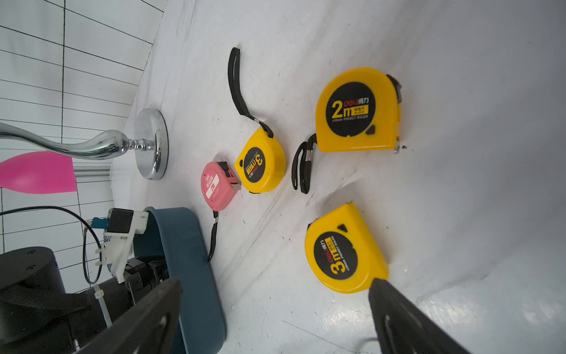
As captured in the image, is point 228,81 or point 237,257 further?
point 237,257

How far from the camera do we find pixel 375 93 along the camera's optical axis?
5.15 inches

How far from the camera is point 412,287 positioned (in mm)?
145

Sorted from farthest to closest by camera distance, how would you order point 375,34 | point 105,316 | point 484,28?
point 105,316 → point 375,34 → point 484,28

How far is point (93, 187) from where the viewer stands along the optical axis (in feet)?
2.59

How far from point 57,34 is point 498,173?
0.67 m

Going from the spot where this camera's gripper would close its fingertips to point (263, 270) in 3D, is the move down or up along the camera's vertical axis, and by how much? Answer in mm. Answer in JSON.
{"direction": "down", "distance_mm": 57}

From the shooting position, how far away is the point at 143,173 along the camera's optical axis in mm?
451

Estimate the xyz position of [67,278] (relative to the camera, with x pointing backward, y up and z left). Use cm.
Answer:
(-64.4, -30.7, 67.8)

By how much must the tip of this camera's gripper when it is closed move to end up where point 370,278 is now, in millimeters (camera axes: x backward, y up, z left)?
(-46, -17, -67)

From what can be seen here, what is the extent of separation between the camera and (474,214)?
12.2 cm

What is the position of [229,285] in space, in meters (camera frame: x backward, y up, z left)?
(-0.294, -0.149, 0.068)

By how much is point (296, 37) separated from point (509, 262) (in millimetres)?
225

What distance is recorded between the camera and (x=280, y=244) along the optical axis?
0.23 metres

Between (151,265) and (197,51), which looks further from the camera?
(197,51)

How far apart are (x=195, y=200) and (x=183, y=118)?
5.59 inches

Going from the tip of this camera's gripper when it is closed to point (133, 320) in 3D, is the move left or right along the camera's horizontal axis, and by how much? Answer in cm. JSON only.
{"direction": "left", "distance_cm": 4.9}

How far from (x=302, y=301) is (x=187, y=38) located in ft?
1.34

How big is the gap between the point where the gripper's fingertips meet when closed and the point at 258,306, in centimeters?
19.2

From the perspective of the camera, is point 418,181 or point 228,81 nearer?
point 418,181

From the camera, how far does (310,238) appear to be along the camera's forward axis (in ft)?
0.55

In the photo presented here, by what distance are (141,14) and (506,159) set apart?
1.878 feet

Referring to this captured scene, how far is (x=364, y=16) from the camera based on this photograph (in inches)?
6.17

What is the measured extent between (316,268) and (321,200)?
56 mm

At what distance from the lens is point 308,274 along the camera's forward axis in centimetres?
20.3

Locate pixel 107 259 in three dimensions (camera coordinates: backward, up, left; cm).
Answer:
(-25.9, -10.1, 21.9)

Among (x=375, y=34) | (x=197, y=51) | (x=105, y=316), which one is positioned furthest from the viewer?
(x=197, y=51)
